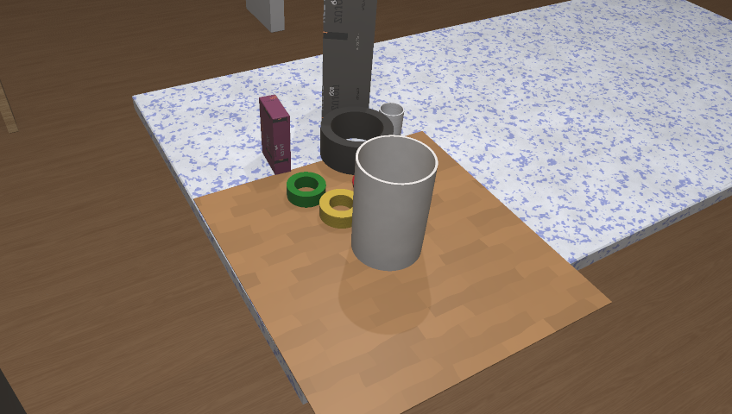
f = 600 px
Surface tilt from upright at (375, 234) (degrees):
1 deg
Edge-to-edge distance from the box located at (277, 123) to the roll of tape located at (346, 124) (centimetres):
5.1 centimeters
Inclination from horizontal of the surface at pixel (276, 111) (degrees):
0 deg
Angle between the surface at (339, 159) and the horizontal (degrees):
90 deg
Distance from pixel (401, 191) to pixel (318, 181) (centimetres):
19.9 centimeters
